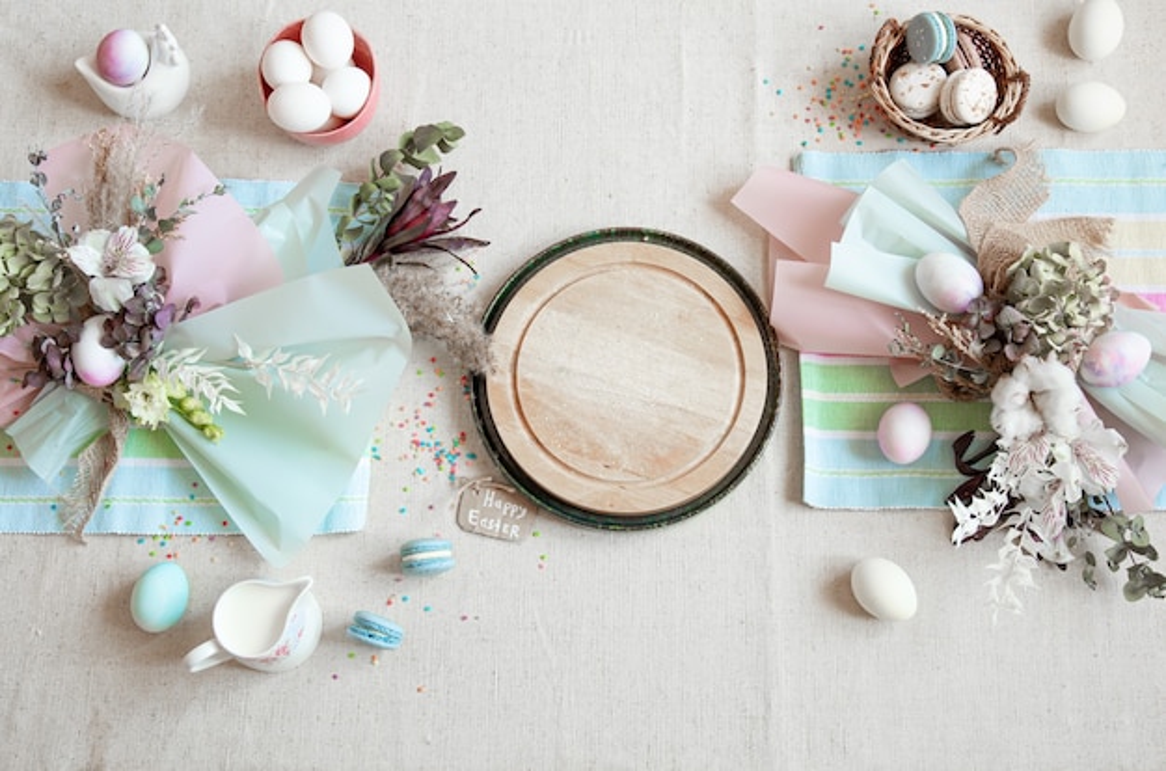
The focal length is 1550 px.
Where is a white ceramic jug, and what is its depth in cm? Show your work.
Position in the image: (261, 626)
Edges: (183, 660), (319, 606)
Size in the image = sqrt((319 - 183)**2 + (660 - 606)**2) = 146 px
Actual size ~ 11.7 cm
Depth = focal length * actual size / size in the image = 1550 * 11.7 / 146 = 124.2 cm
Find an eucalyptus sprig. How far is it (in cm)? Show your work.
Position in the image: (405, 203)
Edges: (358, 263), (455, 125)
Size in the image = sqrt((455 - 358)**2 + (263 - 125)**2) = 169 px
Actual size ~ 14.2 cm
Depth = focal length * actual size / size in the image = 1550 * 14.2 / 169 = 130.2 cm
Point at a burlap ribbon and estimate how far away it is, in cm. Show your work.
Position in the image: (1016, 222)
Edges: (960, 215), (1112, 220)
Size in the image = sqrt((1112 - 960)**2 + (220 - 215)**2) = 152 px
Actual size ~ 12.8 cm
Depth = focal length * actual size / size in the image = 1550 * 12.8 / 152 = 130.5 cm
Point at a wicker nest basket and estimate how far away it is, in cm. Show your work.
Position in the image: (935, 123)
Edges: (870, 69), (1027, 94)
Size in the image = sqrt((1027 - 870)**2 + (94 - 69)**2) = 159 px
Actual size ~ 13.7 cm
Depth = focal length * actual size / size in the image = 1550 * 13.7 / 159 = 133.6 cm
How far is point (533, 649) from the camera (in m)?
1.29
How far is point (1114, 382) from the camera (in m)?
1.23
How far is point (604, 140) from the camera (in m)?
1.38
